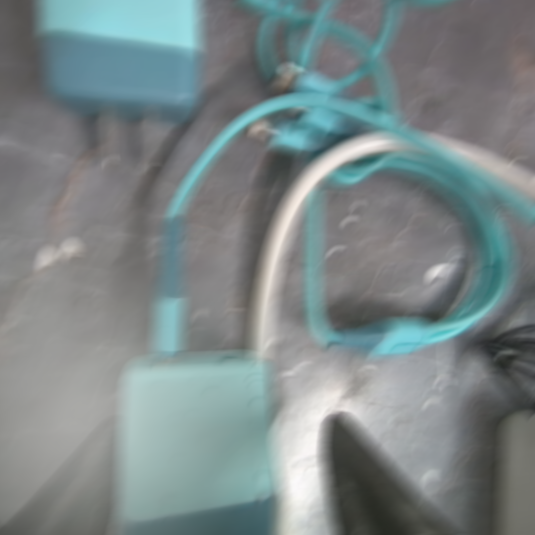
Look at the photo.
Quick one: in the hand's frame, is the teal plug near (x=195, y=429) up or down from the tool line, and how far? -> up: 0.019 meters
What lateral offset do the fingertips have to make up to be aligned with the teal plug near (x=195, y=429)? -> left: 0.007 meters
